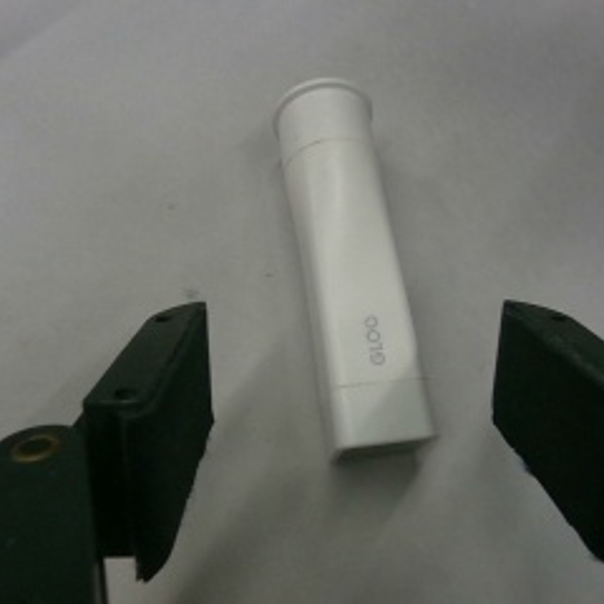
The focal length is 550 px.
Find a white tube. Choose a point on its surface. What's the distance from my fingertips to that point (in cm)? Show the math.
Where the fingertips would meet: pixel (355, 338), depth ≈ 11.4 cm
White tube: pixel (353, 265), depth ≈ 11.6 cm
Forward = object depth − fingertip depth = 11.6 − 11.4 = 0.2 cm
Right of the fingertips ≈ 0.0 cm
Down from the fingertips ≈ -1.5 cm
Distance = √(forward² + right² + down²) = √(0.2² + 0.0² + (-1.5)²) = 1.5 cm
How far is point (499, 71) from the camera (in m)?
0.180
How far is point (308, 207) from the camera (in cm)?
12.4
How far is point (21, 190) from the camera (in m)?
0.147
